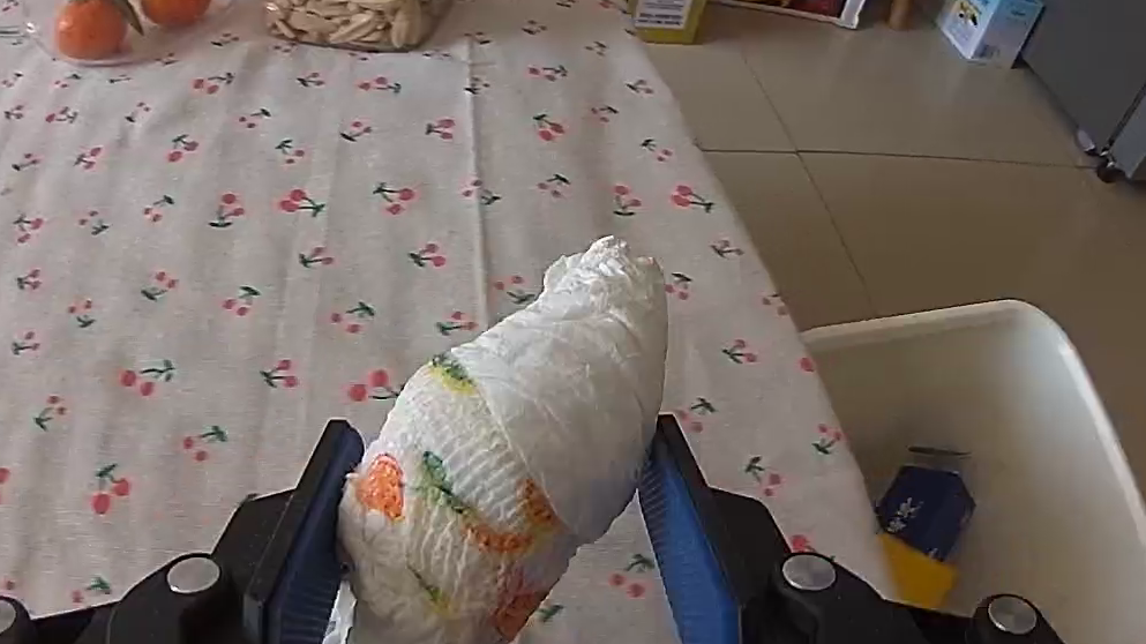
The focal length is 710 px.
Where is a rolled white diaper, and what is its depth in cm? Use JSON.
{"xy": [517, 504], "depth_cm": 8.7}
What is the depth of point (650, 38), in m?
0.914
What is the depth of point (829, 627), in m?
0.063
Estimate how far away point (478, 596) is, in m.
0.084
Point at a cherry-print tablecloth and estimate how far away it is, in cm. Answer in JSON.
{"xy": [55, 309], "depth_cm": 22.7}
